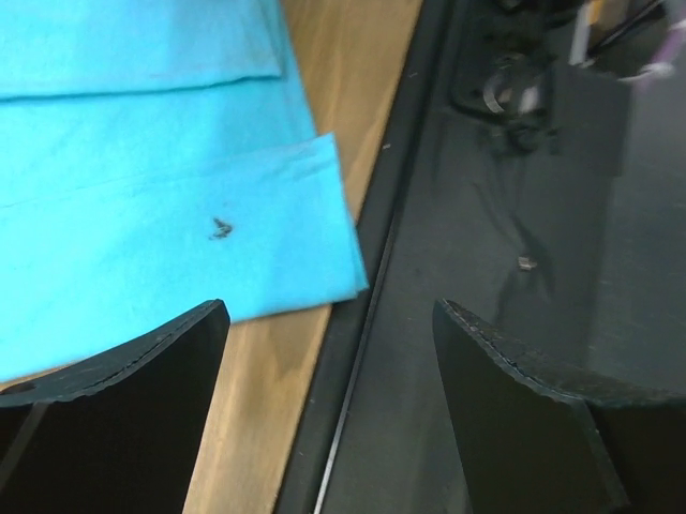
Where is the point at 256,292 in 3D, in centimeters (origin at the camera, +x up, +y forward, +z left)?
(-1.5, 21.8, 4.6)

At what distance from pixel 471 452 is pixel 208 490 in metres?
0.149

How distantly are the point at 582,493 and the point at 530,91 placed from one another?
0.252 meters

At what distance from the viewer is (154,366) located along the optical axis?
0.304ft

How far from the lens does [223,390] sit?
21.0cm

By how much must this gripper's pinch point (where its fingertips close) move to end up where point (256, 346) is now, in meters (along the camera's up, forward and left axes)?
(-0.027, 0.067, 0.040)

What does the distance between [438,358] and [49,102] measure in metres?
0.244

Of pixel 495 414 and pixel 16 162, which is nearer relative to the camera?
pixel 495 414

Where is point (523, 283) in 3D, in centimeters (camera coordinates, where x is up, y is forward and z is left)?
(-1.1, 23.5, -10.0)

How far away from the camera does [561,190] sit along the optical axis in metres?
0.249

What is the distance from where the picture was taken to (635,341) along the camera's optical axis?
9.25 inches

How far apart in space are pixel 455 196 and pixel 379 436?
5.44 inches

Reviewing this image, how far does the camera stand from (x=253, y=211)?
0.745ft

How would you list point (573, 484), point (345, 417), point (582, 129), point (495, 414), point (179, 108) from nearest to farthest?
point (573, 484) < point (495, 414) < point (345, 417) < point (179, 108) < point (582, 129)

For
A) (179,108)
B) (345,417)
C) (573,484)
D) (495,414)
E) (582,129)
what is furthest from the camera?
(582,129)

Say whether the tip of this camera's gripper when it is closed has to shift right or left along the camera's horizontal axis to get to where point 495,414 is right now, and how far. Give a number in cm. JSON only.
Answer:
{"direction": "right", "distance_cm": 3.8}

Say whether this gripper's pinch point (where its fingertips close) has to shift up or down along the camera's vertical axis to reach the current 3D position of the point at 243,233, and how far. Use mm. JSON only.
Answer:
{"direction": "up", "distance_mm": 32}

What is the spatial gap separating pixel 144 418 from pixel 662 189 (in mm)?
302

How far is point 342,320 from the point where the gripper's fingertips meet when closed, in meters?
0.075

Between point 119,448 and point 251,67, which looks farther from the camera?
point 251,67

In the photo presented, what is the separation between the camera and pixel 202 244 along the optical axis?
0.221 meters

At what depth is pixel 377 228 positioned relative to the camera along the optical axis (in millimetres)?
235

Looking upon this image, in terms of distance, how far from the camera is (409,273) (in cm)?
23.1

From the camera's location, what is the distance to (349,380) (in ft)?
0.714

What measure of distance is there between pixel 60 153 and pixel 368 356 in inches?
7.77

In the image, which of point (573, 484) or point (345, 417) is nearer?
point (573, 484)

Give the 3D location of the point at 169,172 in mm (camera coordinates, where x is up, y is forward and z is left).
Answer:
(49, 227, 96)
